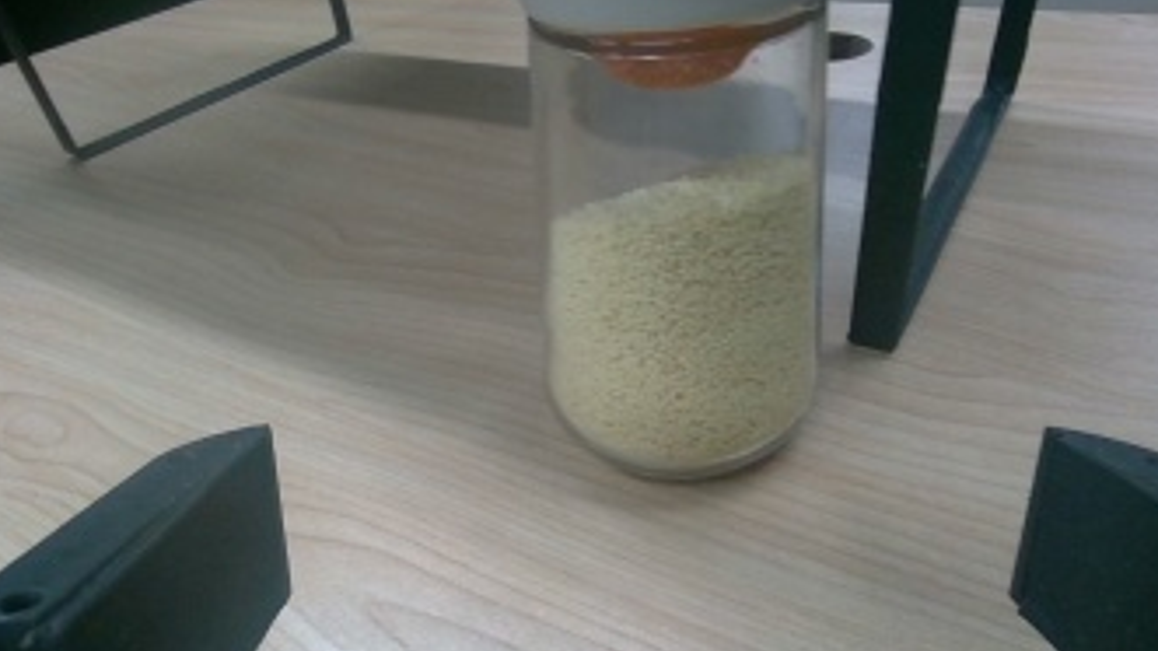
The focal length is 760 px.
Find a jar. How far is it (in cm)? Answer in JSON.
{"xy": [676, 61], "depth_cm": 12.0}
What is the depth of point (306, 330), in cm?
24.2
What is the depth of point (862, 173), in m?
0.29
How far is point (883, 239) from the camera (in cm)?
18.5
